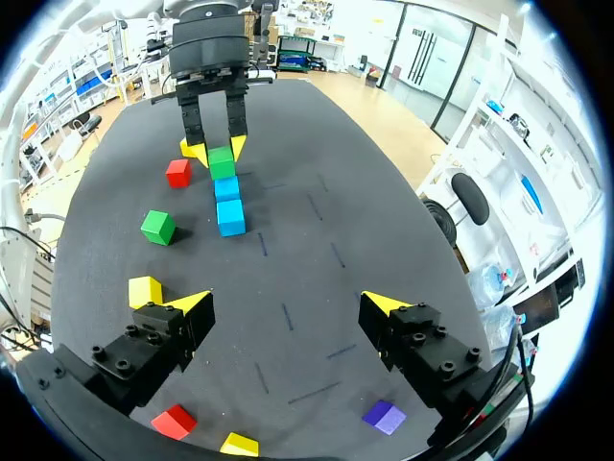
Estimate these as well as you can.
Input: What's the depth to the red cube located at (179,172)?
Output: 24.7 cm
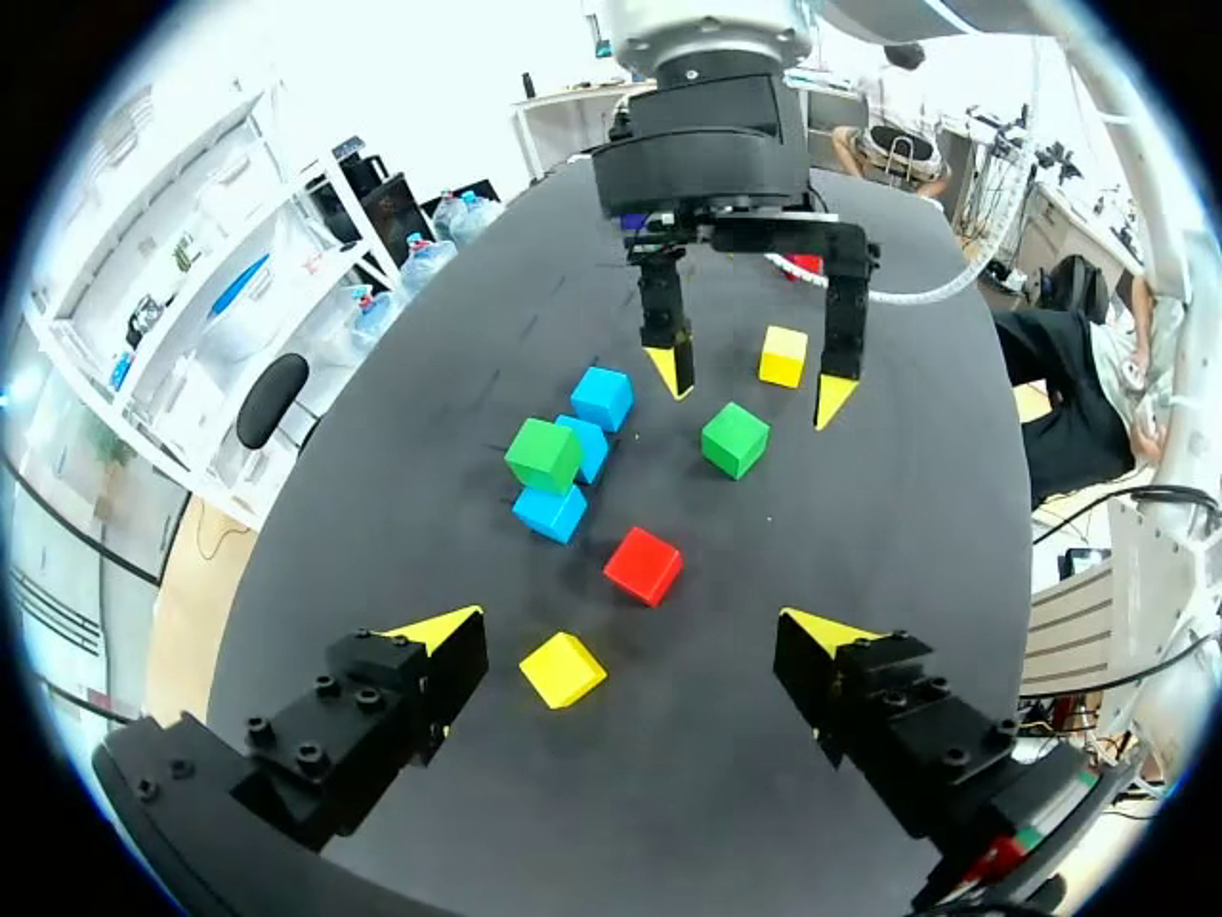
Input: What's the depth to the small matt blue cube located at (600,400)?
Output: 26.0 cm
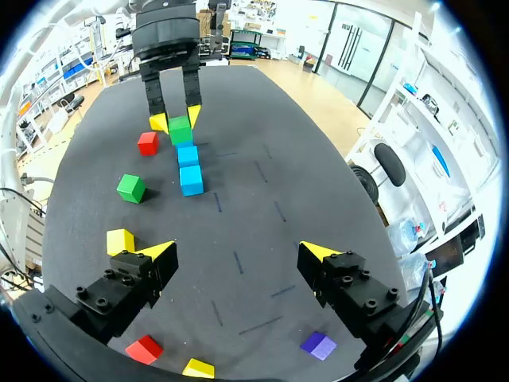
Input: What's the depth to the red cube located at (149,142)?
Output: 24.7 cm
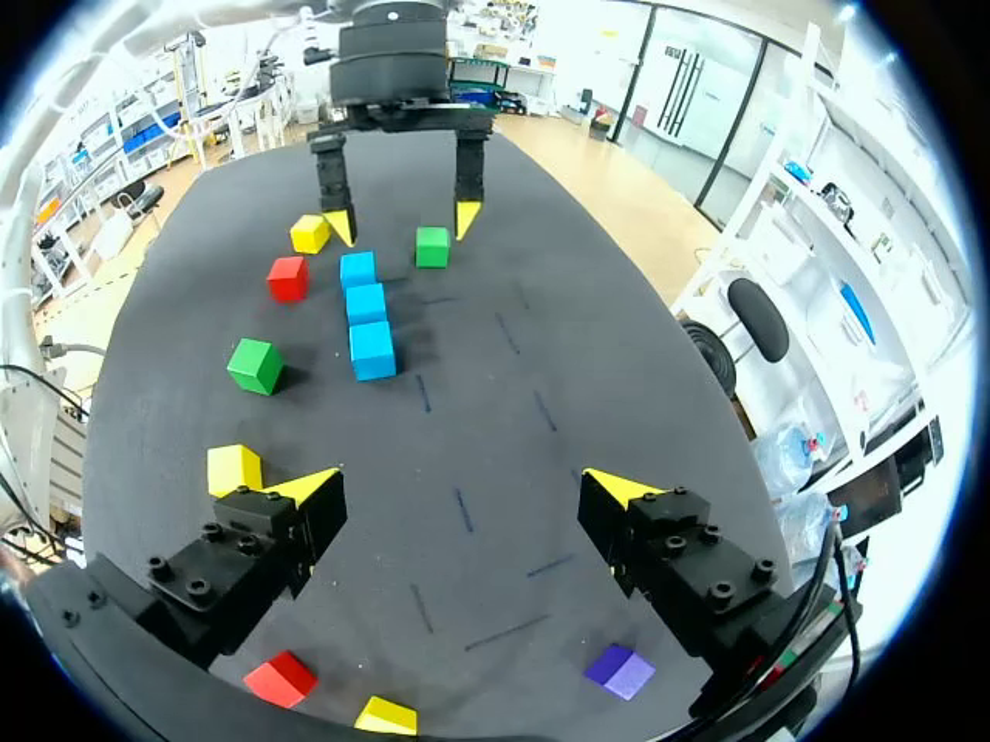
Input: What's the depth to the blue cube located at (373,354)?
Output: 21.6 cm
